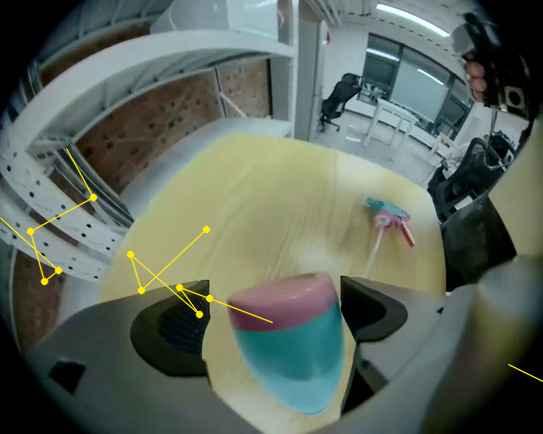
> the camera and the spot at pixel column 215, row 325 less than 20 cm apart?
Yes.
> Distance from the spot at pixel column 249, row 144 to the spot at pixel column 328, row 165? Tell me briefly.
The distance is about 19 cm.
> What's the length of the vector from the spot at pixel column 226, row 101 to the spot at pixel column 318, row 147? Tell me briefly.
Somewhere around 95 cm.
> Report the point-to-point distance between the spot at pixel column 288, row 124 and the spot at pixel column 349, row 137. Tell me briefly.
roughly 188 cm
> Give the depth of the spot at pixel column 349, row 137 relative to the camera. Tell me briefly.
That's 184 cm.
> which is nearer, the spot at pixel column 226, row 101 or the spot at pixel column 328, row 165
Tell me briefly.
The spot at pixel column 328, row 165 is closer to the camera.
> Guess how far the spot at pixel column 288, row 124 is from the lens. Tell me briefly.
67 cm.
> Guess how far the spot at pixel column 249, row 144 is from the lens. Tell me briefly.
Maybe 29 cm.
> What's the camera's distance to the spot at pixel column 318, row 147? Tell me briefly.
Approximately 28 cm.
